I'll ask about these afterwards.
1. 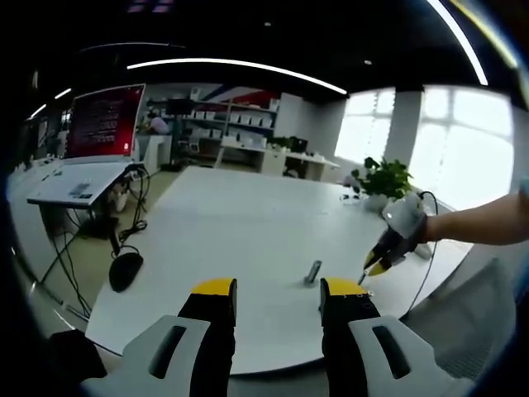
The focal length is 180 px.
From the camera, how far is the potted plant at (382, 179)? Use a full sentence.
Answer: The distance between the lens and the potted plant at (382, 179) is 0.923 meters.
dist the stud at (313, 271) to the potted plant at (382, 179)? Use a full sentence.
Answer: The distance from the stud at (313, 271) to the potted plant at (382, 179) is 0.851 meters.
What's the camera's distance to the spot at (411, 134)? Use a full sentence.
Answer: The distance from the camera to the spot at (411, 134) is 2.062 meters.
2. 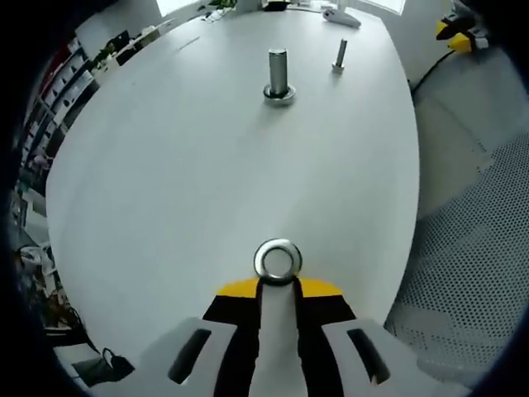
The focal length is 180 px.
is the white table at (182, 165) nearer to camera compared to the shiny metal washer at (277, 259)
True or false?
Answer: false
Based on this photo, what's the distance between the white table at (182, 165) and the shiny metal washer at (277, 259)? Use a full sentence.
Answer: The distance separating the white table at (182, 165) and the shiny metal washer at (277, 259) is roughly 0.138 meters.
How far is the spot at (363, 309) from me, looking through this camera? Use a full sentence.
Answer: In this image, the depth of the spot at (363, 309) is roughly 0.121 meters.
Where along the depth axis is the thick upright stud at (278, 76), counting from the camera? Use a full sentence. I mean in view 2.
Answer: The distance between the camera and the thick upright stud at (278, 76) comes out to 0.144 meters.
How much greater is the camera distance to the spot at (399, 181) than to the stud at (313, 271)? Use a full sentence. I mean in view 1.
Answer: The offset in depth of the spot at (399, 181) relative to the stud at (313, 271) is 0.517 meters.
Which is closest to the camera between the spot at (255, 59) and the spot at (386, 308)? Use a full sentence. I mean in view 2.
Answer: Of the spot at (255, 59) and the spot at (386, 308), the lower depth value goes to the spot at (386, 308).
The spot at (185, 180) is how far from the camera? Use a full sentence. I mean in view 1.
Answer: The distance from the camera to the spot at (185, 180) is 0.858 meters.
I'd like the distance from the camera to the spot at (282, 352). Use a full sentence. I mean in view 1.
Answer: The spot at (282, 352) appears at a camera distance of 0.207 meters.
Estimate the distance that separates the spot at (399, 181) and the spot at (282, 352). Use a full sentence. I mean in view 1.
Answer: Between the spot at (399, 181) and the spot at (282, 352), the distance is 1.068 meters.
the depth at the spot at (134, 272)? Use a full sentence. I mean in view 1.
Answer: The spot at (134, 272) sits 0.265 meters from the camera.
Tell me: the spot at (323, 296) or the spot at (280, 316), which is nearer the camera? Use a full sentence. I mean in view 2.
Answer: Looking at the spot at (323, 296) and the spot at (280, 316), the camera sits closer to the spot at (323, 296).
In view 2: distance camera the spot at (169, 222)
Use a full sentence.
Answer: The camera sees the spot at (169, 222) at a depth of 0.151 meters.
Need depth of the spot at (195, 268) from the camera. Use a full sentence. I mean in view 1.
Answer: The estimated depth of the spot at (195, 268) from the camera is 0.349 meters.
